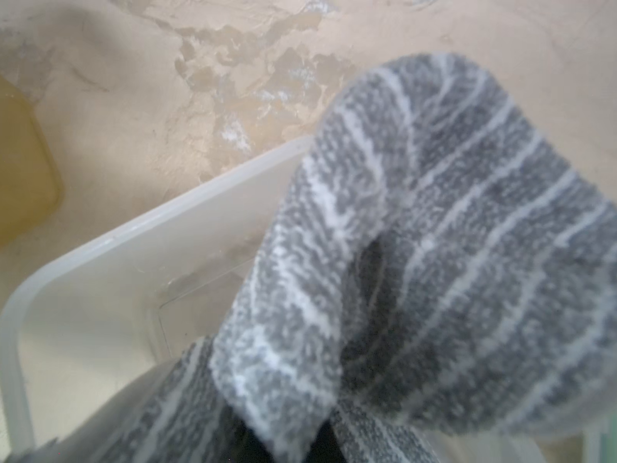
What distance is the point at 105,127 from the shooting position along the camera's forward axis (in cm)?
16.4

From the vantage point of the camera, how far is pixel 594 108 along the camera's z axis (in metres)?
0.170

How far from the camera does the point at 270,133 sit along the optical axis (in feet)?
0.542

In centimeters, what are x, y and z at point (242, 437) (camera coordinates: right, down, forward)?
(-1.6, 4.6, 6.2)

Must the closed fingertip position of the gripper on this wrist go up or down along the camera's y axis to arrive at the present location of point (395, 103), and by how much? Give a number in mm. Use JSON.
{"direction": "up", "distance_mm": 75}

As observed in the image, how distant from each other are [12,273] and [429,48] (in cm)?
29.5

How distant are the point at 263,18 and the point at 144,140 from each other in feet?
0.376

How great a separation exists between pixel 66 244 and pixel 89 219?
0.019m

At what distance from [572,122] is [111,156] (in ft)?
0.941

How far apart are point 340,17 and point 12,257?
0.258 meters

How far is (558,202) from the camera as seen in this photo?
0.061 m

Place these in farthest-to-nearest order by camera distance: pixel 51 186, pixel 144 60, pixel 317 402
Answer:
pixel 144 60 > pixel 51 186 > pixel 317 402

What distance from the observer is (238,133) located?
0.165 m

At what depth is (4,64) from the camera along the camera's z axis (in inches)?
6.76

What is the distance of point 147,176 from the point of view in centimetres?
15.9

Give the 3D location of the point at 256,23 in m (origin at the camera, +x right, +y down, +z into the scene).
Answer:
(-0.037, -0.136, 0.179)

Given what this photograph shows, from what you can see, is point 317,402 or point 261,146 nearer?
point 317,402

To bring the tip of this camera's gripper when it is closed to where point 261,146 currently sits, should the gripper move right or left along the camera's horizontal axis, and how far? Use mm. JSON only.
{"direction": "left", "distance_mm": 24}

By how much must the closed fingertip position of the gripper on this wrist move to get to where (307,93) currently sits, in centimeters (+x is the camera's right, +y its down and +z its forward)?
(0.6, -13.4, 7.5)

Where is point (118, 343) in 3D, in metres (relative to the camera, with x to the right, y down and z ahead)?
(-0.108, 0.059, 0.139)

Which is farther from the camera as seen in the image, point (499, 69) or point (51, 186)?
point (499, 69)

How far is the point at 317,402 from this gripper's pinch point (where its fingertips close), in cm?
3.5

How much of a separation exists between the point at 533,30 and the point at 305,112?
0.156m

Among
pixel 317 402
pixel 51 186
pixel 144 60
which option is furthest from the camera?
pixel 144 60

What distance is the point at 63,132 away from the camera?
0.163m

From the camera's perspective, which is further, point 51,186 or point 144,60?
point 144,60

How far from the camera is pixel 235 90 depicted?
0.170 meters
